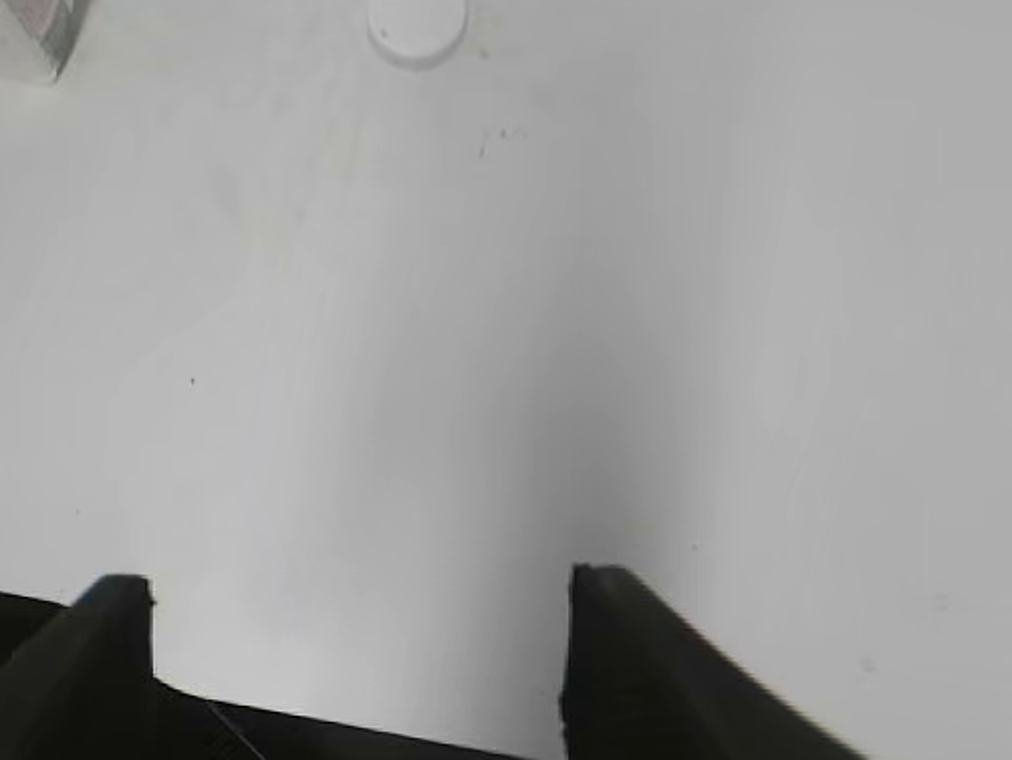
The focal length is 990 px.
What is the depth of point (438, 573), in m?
0.370
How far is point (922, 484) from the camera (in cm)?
37.2
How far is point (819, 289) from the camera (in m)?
0.381
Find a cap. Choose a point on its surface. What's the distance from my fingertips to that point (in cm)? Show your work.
Where the fingertips would meet: pixel (362, 644), depth ≈ 12.1 cm
Cap: pixel (418, 23), depth ≈ 39.1 cm
Ahead = object depth - fingertip depth = 39.1 - 12.1 = 27.0 cm
Right of the fingertips ≈ 2.0 cm
Down from the fingertips ≈ -18.8 cm
Straight-line distance = sqrt(ahead^2 + right^2 + down^2) = sqrt(27.0^2 + 2.0^2 + (-18.8)^2) = 33.0 cm
